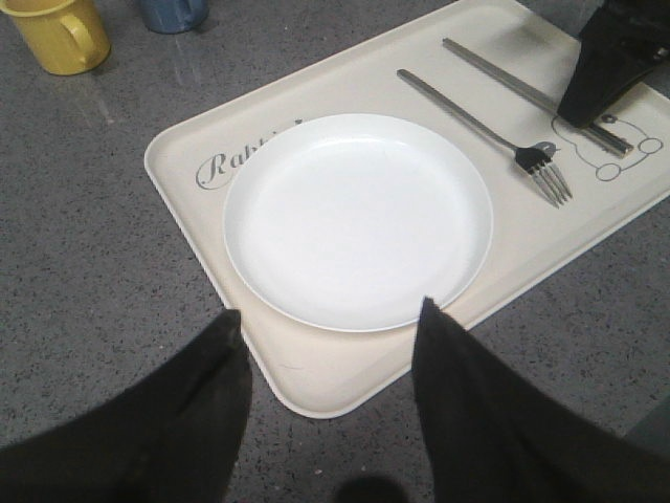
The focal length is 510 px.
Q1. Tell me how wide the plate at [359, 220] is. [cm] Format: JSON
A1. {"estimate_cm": 18.2}

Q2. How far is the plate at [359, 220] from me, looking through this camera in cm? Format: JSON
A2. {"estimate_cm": 36.6}

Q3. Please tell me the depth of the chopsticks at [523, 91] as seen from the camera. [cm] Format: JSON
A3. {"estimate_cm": 43.6}

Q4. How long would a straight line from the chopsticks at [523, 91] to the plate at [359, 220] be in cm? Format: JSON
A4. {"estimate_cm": 19.2}

